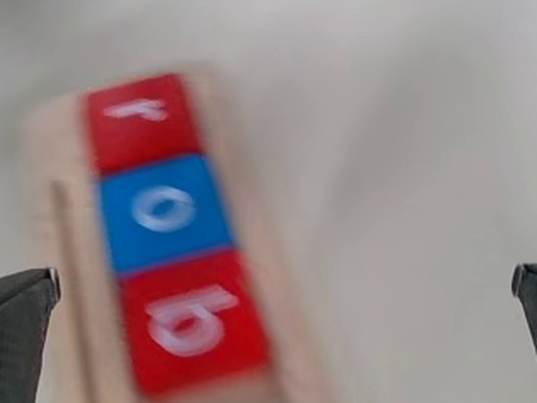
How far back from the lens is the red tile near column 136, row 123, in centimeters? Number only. 21.0
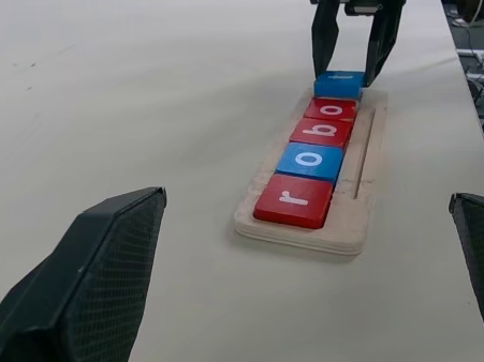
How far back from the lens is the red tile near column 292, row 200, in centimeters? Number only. 18.4
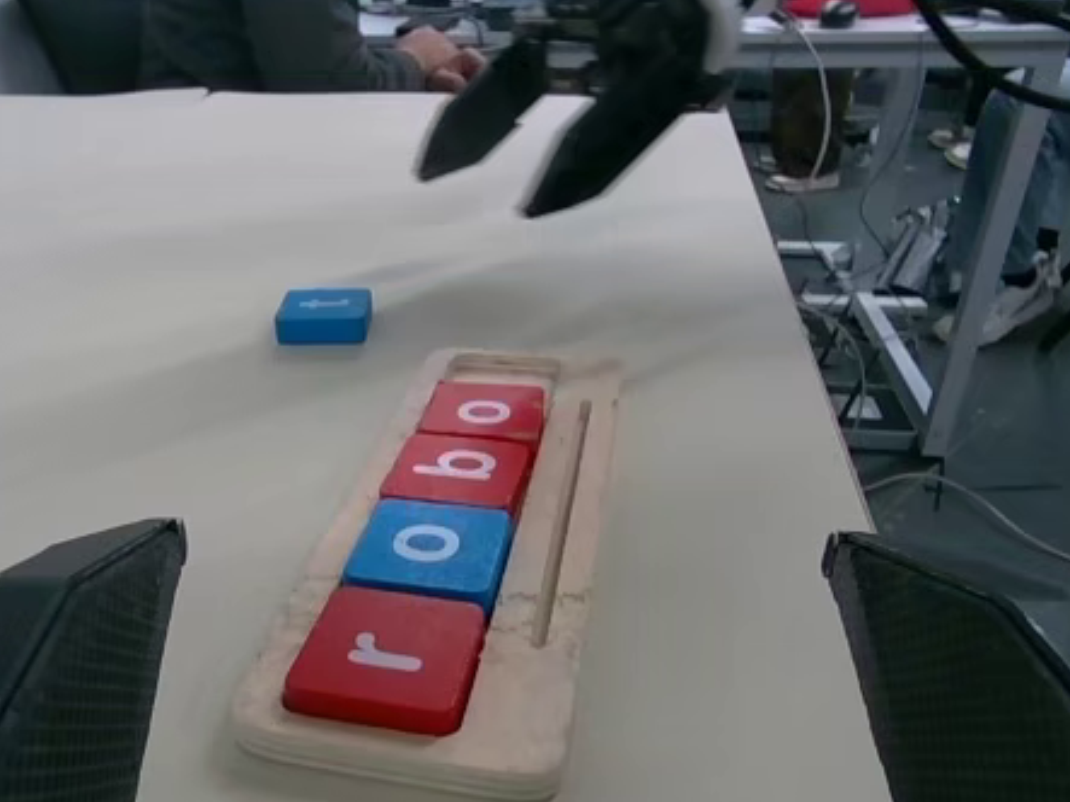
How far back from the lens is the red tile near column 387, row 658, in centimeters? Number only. 16.4
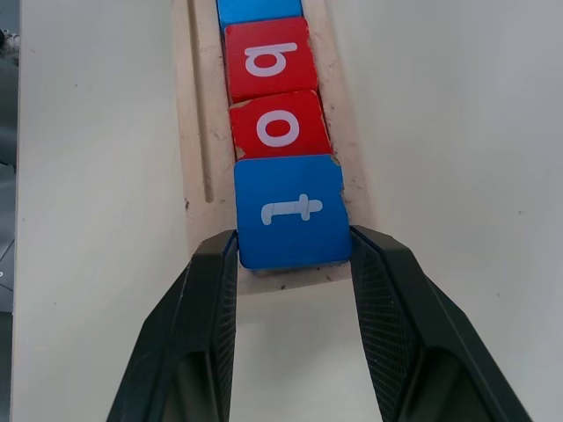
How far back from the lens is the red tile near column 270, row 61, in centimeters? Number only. 10.9
